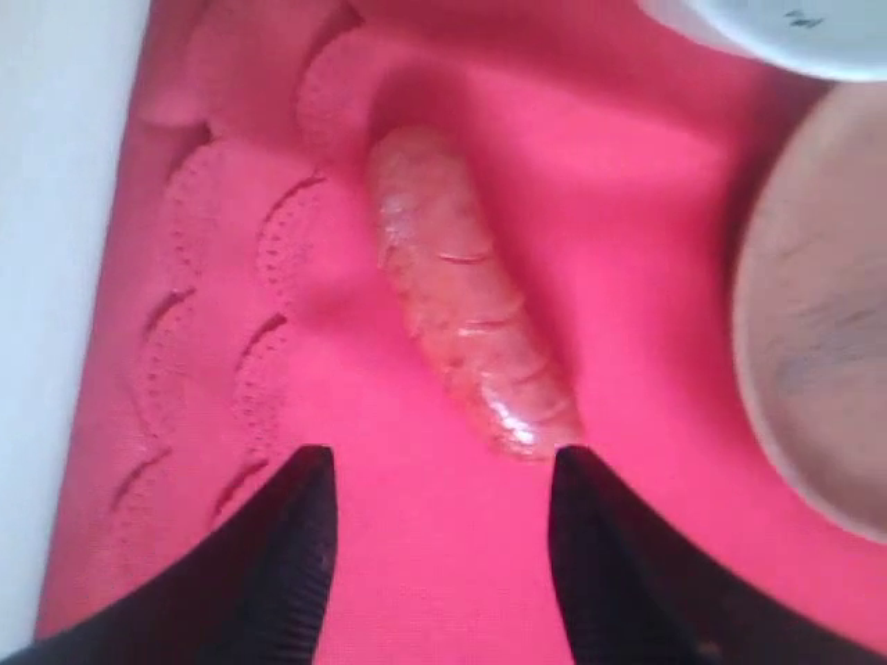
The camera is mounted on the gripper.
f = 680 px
Input: Tell me the width of the reddish sausage in the real world. I need it in centimeters.
Output: 2.8 centimeters
Input: wondering how long the reddish sausage is
I need it in centimeters.
Output: 8.7 centimeters
